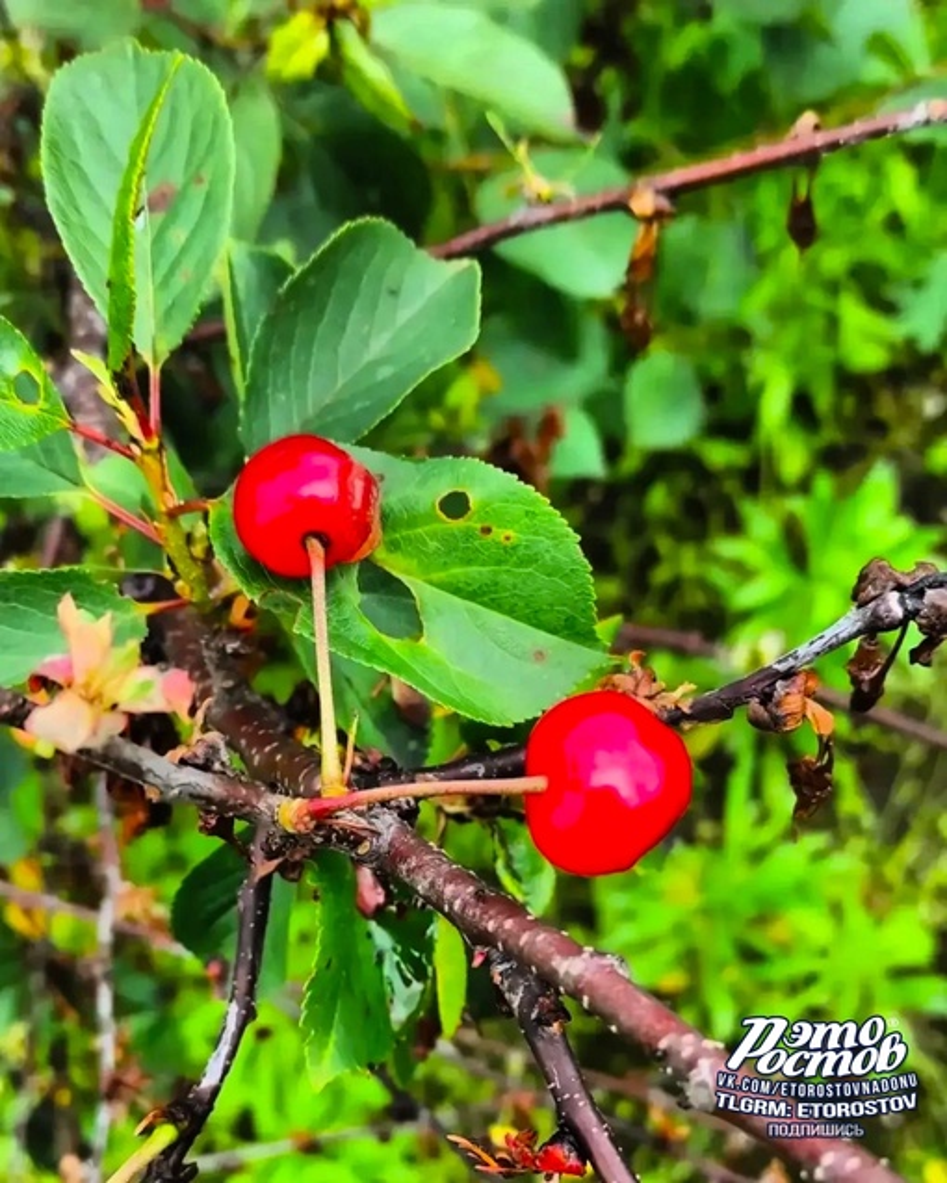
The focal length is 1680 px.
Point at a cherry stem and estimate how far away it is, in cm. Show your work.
Location: (324, 673)
Edge pixels: (312, 537), (333, 795)
Size in the image = sqrt((333 - 312)^2 + (795 - 537)^2) = 259 px
True size ≈ 2.5 cm
Depth = focal length * true size / size in the image = 1680 * 2.5 / 259 = 16.2 cm
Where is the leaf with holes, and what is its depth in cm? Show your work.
Location: (454, 589)
Edge pixels: (212, 522), (595, 630)
Size in the image = sqrt((595 - 212)^2 + (630 - 522)^2) = 398 px
True size ≈ 4.4 cm
Depth = focal length * true size / size in the image = 1680 * 4.4 / 398 = 18.6 cm
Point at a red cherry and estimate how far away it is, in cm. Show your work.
Location: (604, 782)
Edge pixels: (585, 873), (621, 693)
Size in the image = sqrt((621 - 585)^2 + (873 - 693)^2) = 184 px
True size ≈ 1.8 cm
Depth = focal length * true size / size in the image = 1680 * 1.8 / 184 = 16.4 cm
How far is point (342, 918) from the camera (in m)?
0.20
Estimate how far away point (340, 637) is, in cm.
18.2
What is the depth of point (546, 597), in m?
0.18
